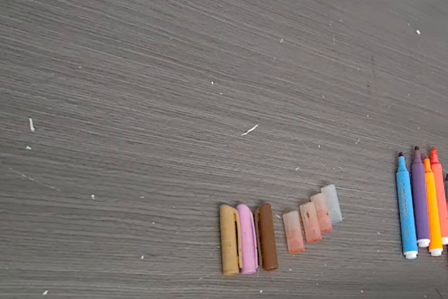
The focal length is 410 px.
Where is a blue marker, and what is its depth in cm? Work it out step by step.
Location: (402, 172)
Edge pixels: (400, 153), (411, 259)
Apparent size = sqrt((411 - 400)^2 + (259 - 153)^2) = 107 px
Physical size: about 12.1 cm
Depth = focal length * physical size / apparent size = 410 * 12.1 / 107 = 46.4 cm
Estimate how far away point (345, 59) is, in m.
0.521
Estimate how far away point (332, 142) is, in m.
0.466
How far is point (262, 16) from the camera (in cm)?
47.1
